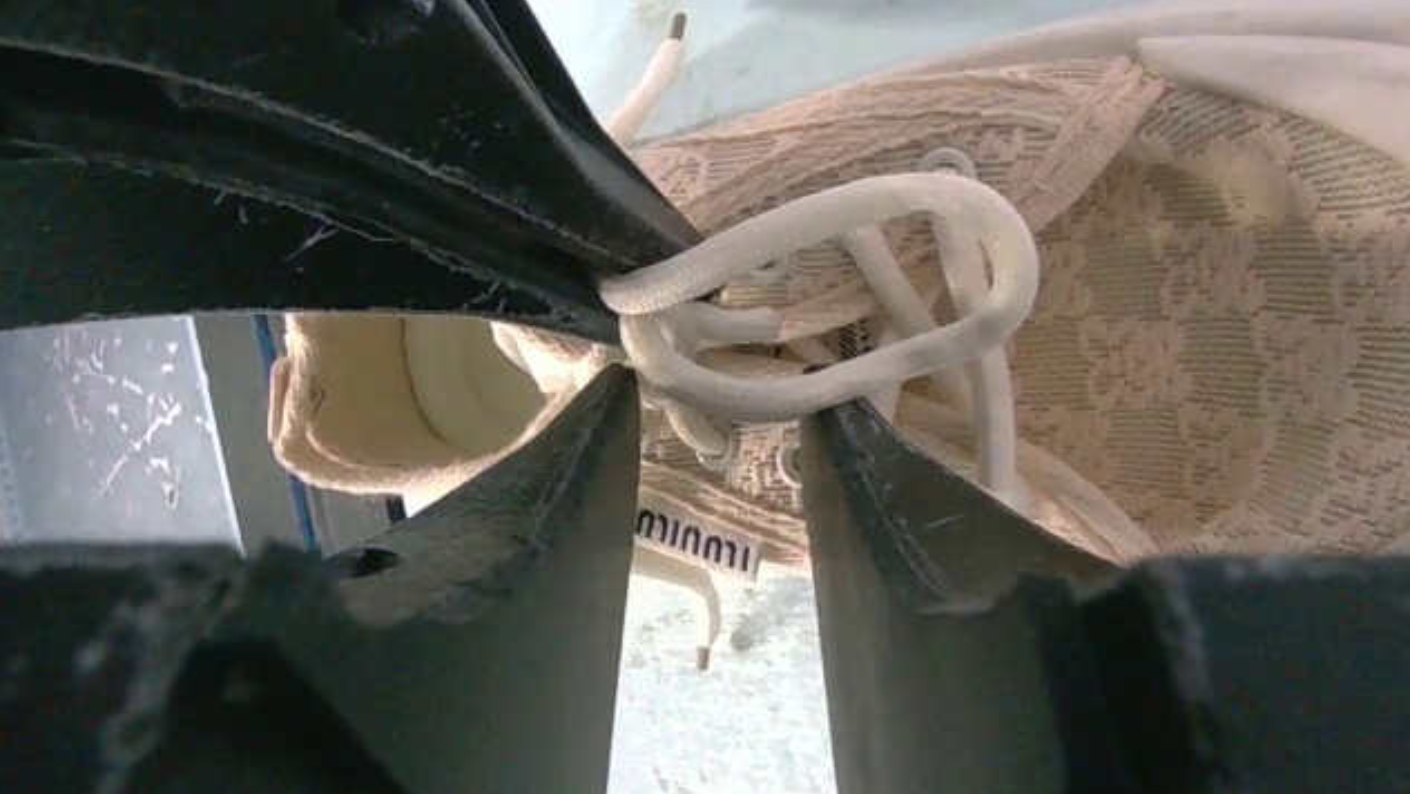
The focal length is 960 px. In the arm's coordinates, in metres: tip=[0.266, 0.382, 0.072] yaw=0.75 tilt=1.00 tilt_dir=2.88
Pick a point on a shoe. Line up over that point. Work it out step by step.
Shoe: at (1321, 166)
Spot straight below the gripper: (915, 332)
Error right in the image ≈ 0.078 m
Error up in the image ≈ 0.032 m
Image right, in the arm's axes = (cos(yaw), sin(yaw)) = (cos(0.75), sin(0.75)) = (0.732, 0.682)
Image up, in the arm's axes = (-sin(yaw), cos(yaw)) = (-0.682, 0.732)
Move = error right * image right + error up * image up = 0.078 * (0.732, 0.682) + 0.032 * (-0.682, 0.732) = (0.035, 0.077) m
Target = tip + move = (0.266, 0.382) + (0.035, 0.077) = (0.301, 0.459) m
Length of the move = sqrt(0.035^2 + 0.077^2) = 0.085 m
Already lined up (within 0.02 m)? 0.085 >= 0.02, so no
